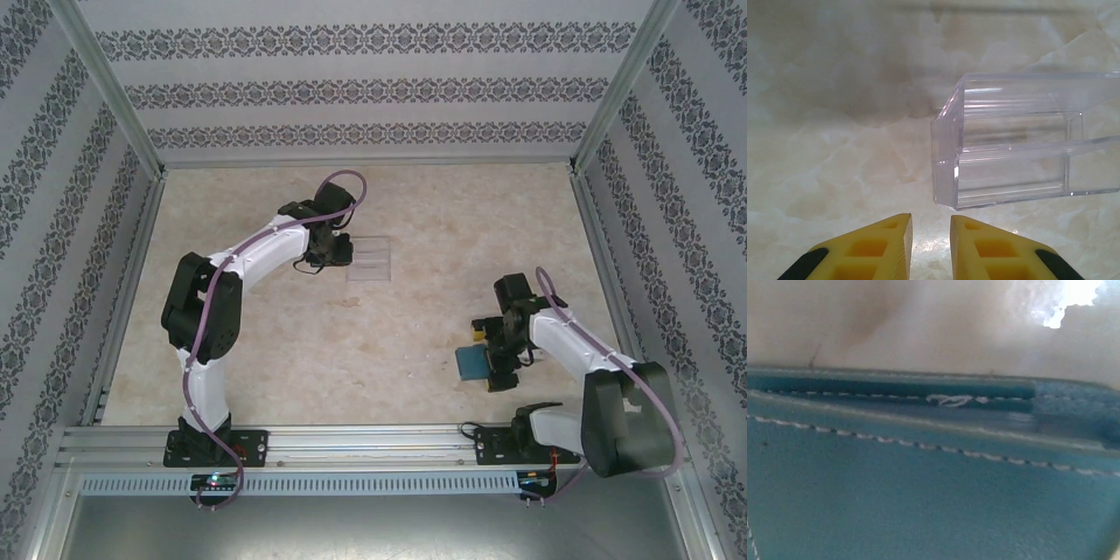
Point (996, 365) sits 0.066 meters from the camera.
The depth of point (788, 380) is 0.061 meters.
The scene depth at the card holder at (921, 532) is 0.060 meters.
The distance between the lens and point (750, 329) is 0.060 meters.
